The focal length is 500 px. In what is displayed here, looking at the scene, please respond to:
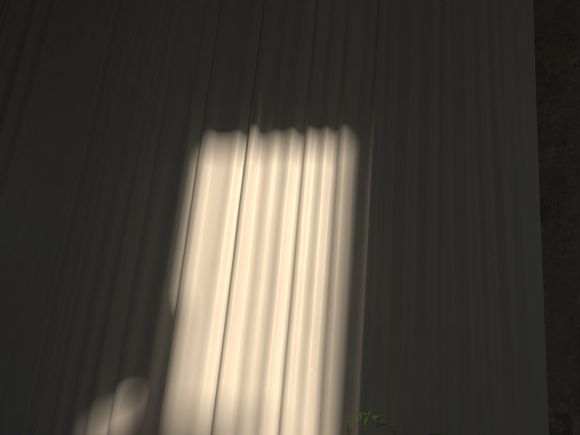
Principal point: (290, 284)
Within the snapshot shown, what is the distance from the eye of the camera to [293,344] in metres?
4.88

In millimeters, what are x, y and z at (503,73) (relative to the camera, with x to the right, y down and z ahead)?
(2214, -2190, 5155)

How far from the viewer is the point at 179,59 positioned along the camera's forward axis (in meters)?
6.13

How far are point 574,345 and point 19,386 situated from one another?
5656mm

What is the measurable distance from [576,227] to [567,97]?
4.69 feet

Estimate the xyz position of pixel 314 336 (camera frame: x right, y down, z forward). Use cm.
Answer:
(24, 50, 489)

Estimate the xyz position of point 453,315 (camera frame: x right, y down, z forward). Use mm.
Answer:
(1533, 285, 4669)

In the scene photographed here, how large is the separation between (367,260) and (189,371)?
2.12 metres

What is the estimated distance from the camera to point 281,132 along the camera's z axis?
5587 millimetres

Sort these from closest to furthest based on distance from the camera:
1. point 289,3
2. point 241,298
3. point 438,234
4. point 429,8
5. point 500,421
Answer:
1. point 500,421
2. point 438,234
3. point 241,298
4. point 429,8
5. point 289,3

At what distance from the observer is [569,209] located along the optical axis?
483 cm

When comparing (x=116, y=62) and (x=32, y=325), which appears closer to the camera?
(x=32, y=325)

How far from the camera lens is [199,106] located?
5929 millimetres

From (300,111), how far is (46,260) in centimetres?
341

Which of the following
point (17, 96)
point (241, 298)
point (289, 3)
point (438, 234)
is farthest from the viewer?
point (17, 96)

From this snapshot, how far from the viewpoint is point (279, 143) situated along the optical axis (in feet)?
18.2

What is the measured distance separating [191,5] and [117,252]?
334cm

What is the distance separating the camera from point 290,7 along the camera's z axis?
5.98 metres

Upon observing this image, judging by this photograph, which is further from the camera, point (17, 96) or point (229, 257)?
point (17, 96)

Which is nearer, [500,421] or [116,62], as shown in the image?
[500,421]

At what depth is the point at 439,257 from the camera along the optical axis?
480cm

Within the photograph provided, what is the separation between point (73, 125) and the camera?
6245 mm

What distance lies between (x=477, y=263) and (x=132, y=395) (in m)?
3.69
